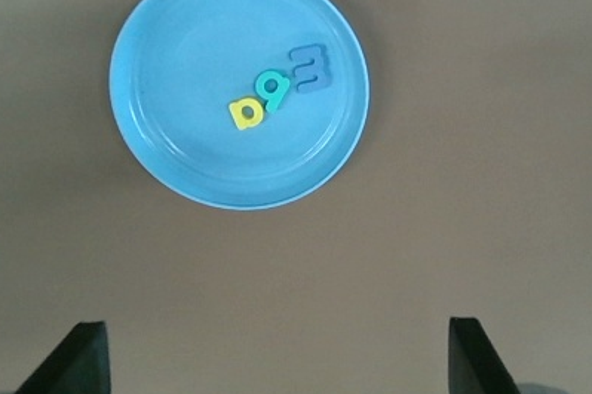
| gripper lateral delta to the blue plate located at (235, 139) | 5.8 cm left |
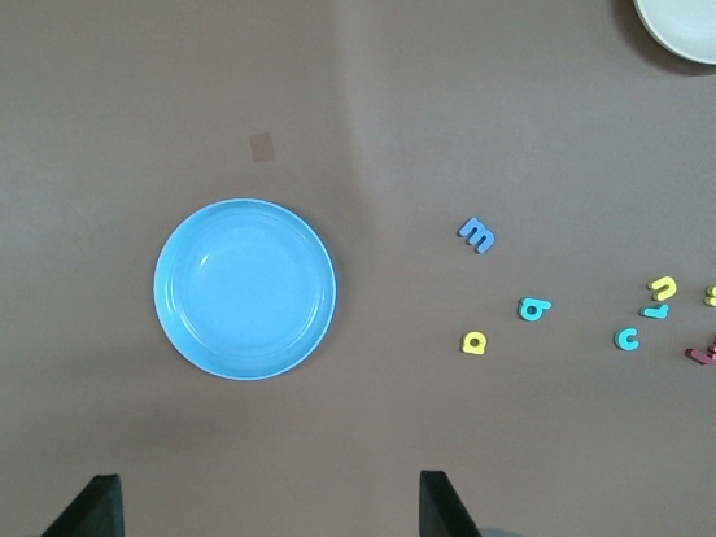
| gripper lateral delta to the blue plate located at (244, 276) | 5.8 cm left |
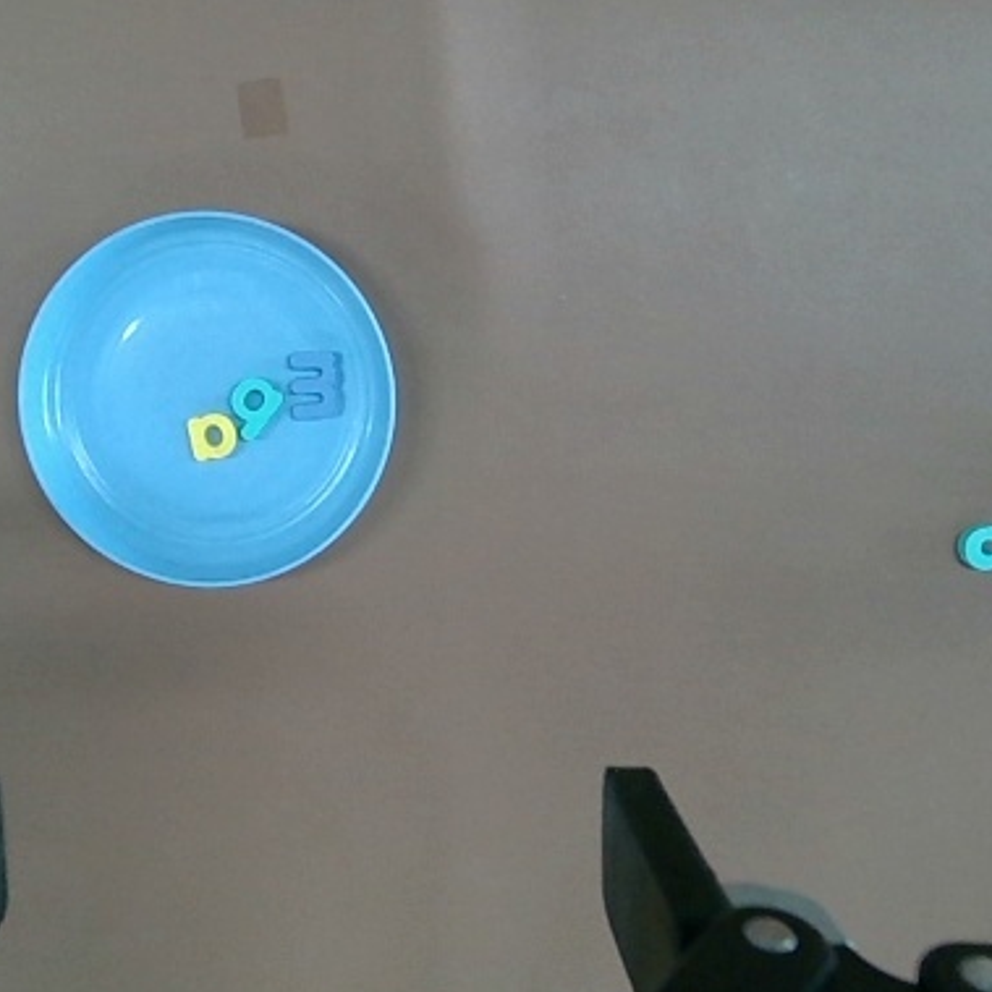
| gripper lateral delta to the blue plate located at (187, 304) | 9.0 cm left |
